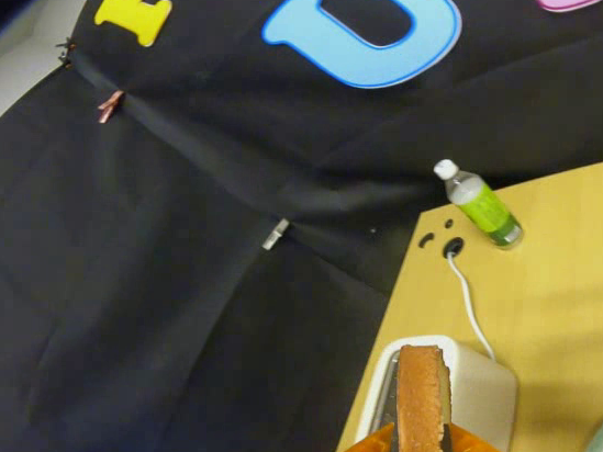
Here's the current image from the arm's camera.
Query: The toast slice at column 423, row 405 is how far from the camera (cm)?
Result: 11.0 centimetres
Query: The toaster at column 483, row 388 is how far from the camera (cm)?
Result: 32.3 centimetres
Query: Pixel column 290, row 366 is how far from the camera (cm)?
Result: 93.8 centimetres
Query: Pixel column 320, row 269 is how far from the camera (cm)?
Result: 110.0 centimetres
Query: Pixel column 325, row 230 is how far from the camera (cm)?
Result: 107.8 centimetres
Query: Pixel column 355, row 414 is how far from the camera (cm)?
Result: 64.5 centimetres
